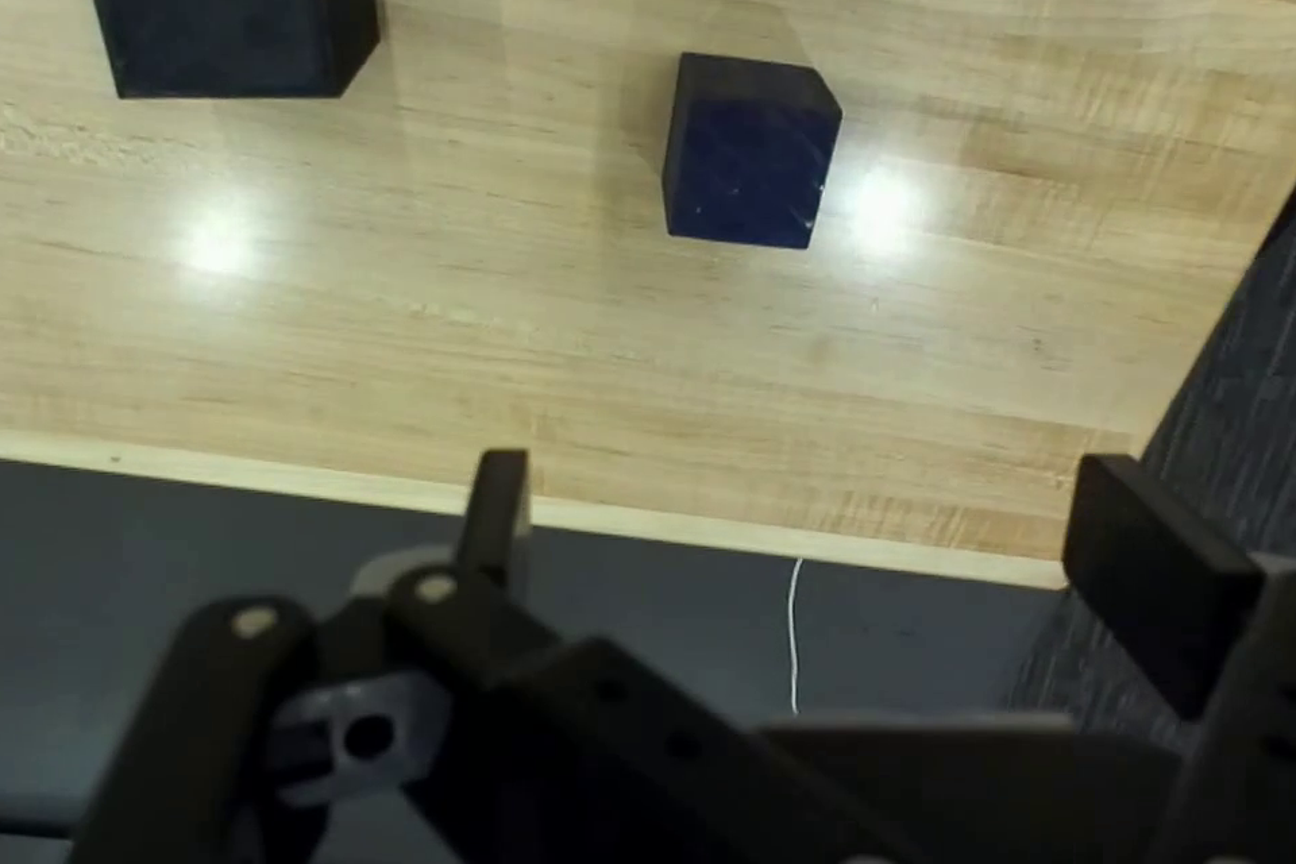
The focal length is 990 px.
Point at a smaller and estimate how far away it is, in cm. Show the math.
Location: (755, 126)
Opposite edges: (737, 242), (764, 61)
Span in the image = sqrt((764 - 737)^2 + (242 - 61)^2) = 183 px
True span ≈ 6.4 cm
Distance = focal length * true span / span in the image = 990 * 6.4 / 183 = 34.6 cm
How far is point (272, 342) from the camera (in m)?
0.42
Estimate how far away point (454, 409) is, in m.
0.44
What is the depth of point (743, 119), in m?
0.31
